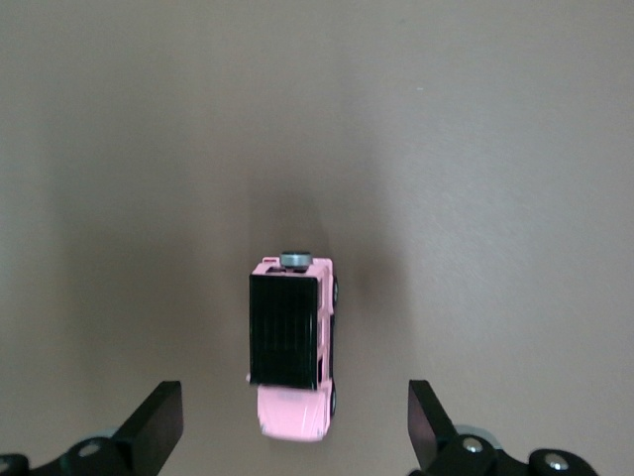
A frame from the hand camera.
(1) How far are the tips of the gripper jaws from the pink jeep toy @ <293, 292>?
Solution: 2.3 inches
